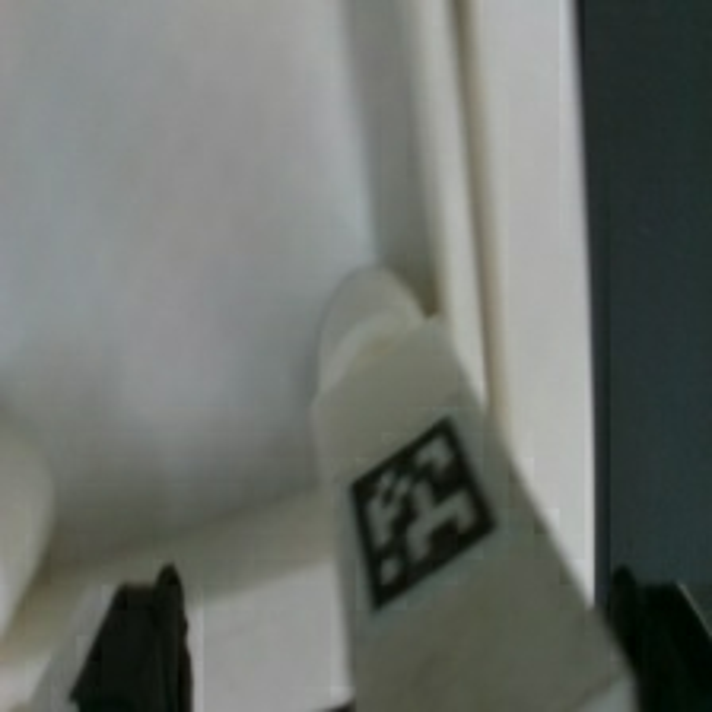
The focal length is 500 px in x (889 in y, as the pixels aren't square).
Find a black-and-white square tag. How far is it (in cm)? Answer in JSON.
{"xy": [421, 506], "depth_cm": 8.0}
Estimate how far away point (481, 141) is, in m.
0.112
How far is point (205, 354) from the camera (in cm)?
14.2
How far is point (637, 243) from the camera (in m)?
0.149
